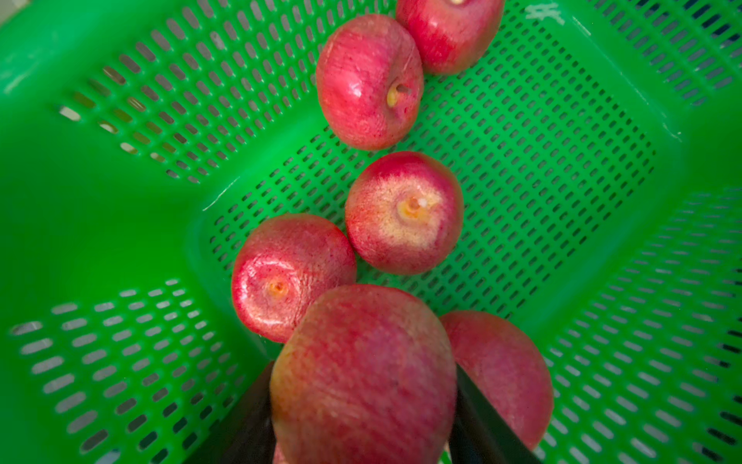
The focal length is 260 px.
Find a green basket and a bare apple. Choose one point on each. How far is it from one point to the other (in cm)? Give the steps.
Green basket: at (561, 200), depth ≈ 17.5 cm
Bare apple: at (363, 338), depth ≈ 6.7 cm
Gap across the image ≈ 14.1 cm
Depth gap = 17.5 − 6.7 = 10.8 cm
Straight-line distance = √(gap across the image² + depth gap²) = √(14.1² + 10.8²) = 17.8 cm
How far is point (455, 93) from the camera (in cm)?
18.4
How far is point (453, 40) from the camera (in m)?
0.142
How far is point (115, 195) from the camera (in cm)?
12.8
